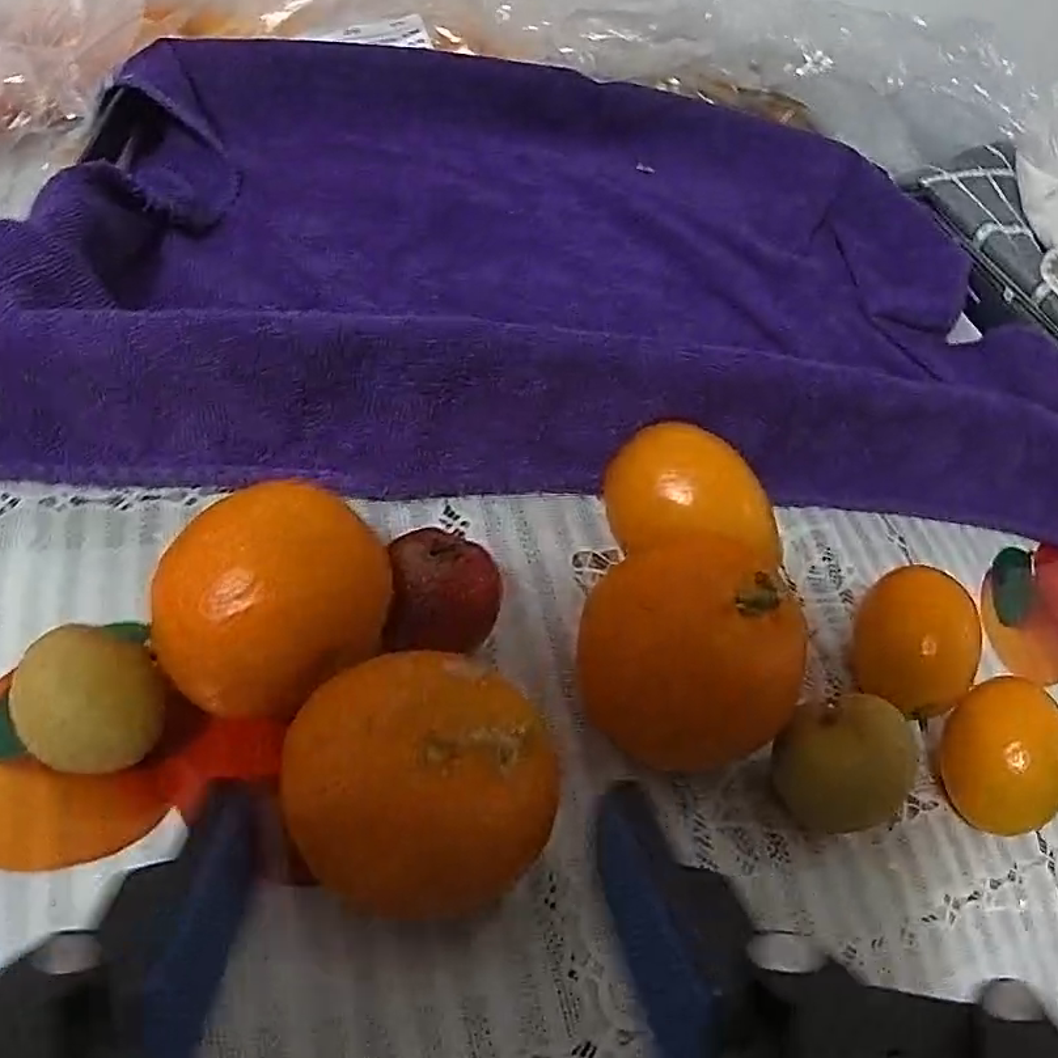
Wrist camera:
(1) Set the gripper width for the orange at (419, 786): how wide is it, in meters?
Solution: 0.039 m
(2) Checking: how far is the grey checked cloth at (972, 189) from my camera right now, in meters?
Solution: 0.320 m
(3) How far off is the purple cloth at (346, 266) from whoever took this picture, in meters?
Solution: 0.215 m
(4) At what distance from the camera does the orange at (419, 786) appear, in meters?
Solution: 0.103 m
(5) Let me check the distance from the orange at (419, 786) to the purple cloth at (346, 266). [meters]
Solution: 0.164 m
